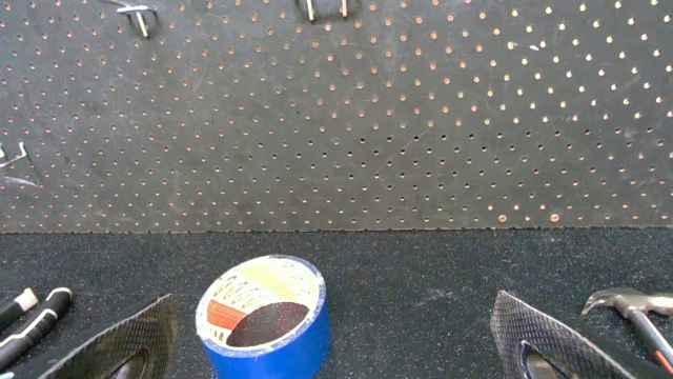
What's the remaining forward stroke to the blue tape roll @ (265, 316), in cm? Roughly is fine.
13 cm or so.

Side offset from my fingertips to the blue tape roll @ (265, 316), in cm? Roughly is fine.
Just about 6 cm to the left.

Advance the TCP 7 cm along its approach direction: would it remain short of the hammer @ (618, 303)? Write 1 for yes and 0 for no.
1

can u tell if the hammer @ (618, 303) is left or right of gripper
Easy: right.

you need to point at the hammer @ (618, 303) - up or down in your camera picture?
Move down in the image.

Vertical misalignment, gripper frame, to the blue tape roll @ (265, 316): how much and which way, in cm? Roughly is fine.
15 cm down.

